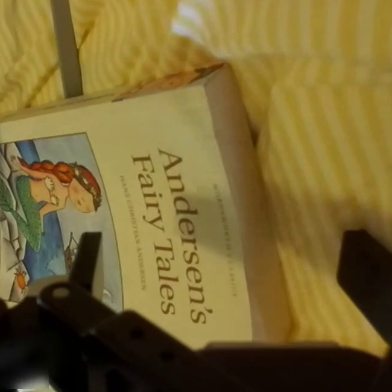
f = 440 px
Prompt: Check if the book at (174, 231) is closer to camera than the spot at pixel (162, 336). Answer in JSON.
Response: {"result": false}

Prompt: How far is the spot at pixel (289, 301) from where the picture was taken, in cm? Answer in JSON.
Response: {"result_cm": 20.3}

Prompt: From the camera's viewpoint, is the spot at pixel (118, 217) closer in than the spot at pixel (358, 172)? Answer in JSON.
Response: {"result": false}

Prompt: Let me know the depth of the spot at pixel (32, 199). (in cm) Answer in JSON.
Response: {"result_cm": 25.5}

